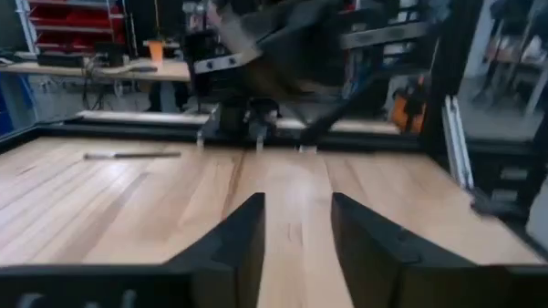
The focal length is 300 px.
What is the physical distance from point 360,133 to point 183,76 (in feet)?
4.371

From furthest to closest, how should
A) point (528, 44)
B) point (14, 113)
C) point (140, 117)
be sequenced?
point (528, 44) > point (14, 113) > point (140, 117)

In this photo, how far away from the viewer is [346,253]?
8.9cm

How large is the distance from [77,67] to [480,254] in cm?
206.8

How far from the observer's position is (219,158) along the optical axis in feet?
1.608

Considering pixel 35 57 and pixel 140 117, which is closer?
pixel 140 117

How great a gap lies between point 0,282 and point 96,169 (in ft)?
1.522

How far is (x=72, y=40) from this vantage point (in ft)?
12.739

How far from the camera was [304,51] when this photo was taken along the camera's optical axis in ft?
0.653

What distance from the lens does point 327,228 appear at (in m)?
0.330

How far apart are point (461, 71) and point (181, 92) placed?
1799 millimetres

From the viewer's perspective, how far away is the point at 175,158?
0.483m

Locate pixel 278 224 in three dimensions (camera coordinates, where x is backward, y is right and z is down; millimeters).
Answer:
(-331, 5, 79)

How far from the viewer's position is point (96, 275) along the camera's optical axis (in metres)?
0.035

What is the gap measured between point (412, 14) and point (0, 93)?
337.6cm

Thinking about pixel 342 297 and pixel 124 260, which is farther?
pixel 124 260

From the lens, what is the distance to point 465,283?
1.68 inches

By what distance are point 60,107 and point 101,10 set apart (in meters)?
1.531

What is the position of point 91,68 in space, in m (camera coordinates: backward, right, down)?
(-1.657, -1.032, -0.482)

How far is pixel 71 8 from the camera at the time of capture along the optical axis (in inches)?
147.79

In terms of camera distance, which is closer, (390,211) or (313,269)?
(313,269)

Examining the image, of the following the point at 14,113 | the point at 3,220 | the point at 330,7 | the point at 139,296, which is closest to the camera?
the point at 139,296

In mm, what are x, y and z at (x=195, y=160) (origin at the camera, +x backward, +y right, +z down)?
(-479, -127, 11)
